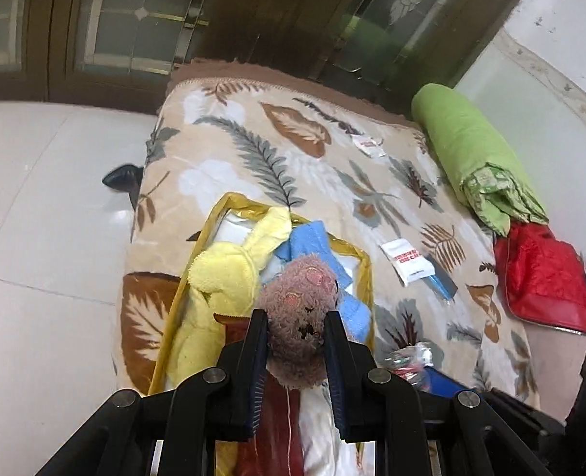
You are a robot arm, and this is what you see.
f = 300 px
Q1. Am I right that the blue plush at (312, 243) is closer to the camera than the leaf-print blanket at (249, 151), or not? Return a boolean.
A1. True

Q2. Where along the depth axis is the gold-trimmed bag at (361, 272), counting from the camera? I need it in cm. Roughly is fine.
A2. About 34 cm

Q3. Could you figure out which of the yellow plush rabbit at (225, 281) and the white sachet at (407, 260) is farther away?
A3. The white sachet

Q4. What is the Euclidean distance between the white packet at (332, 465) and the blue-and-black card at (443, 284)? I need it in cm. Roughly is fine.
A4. About 34 cm

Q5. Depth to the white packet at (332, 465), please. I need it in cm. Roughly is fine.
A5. About 18 cm

